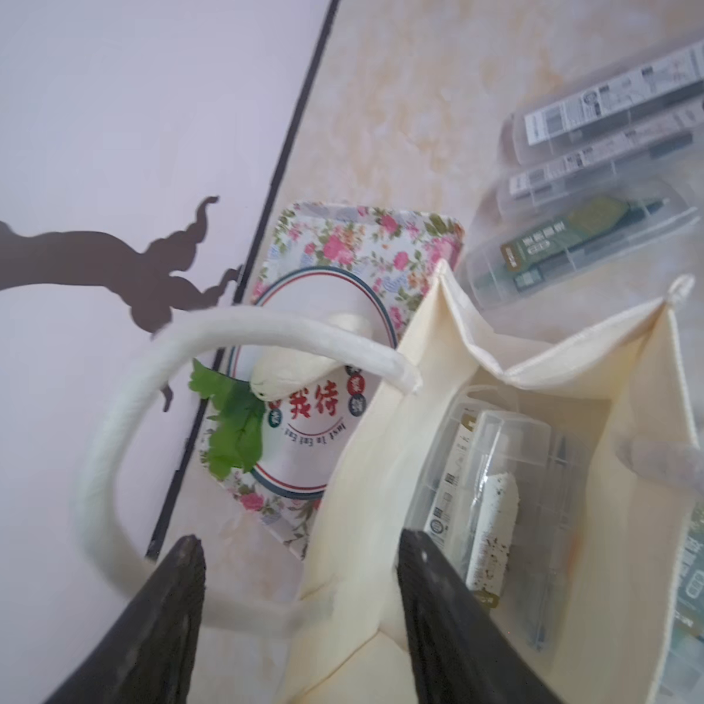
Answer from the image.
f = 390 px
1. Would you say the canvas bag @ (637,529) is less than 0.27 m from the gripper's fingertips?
Yes.
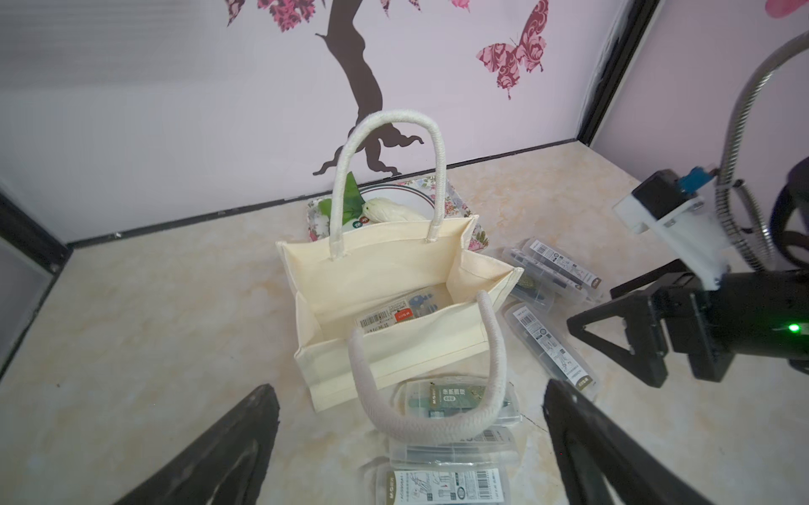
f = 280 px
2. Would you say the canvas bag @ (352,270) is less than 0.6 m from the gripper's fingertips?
Yes.
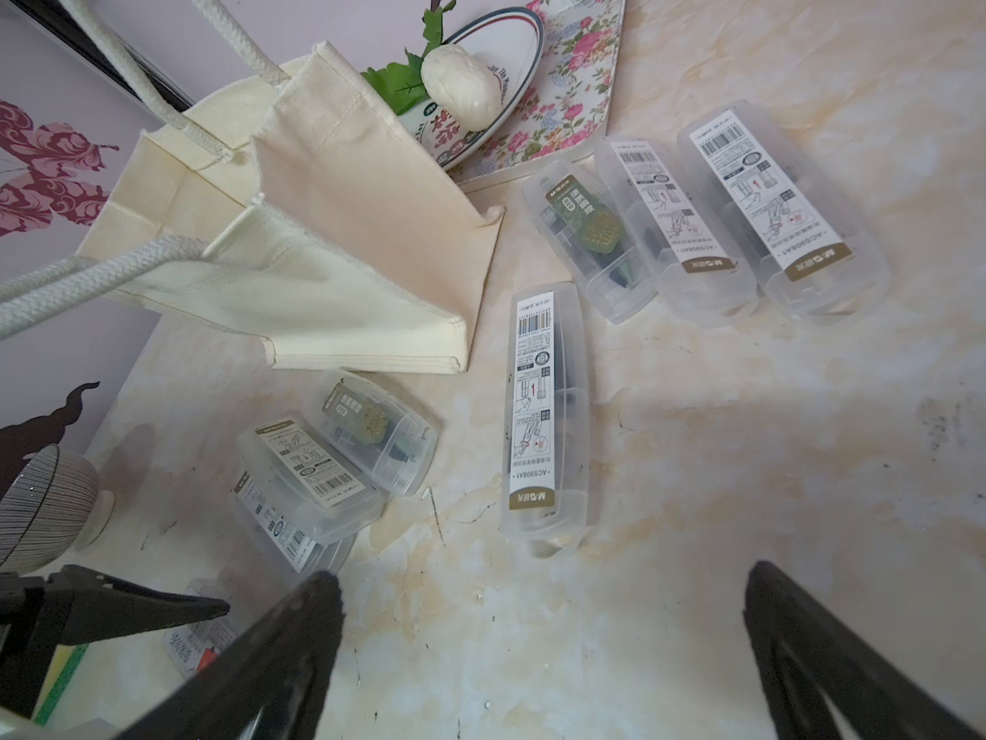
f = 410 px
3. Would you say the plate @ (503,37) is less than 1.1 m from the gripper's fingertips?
Yes.
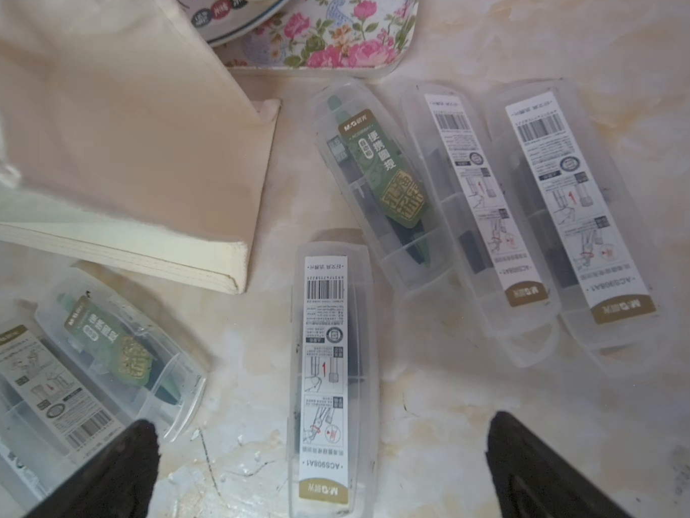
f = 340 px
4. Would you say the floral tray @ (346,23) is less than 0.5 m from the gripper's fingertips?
Yes.
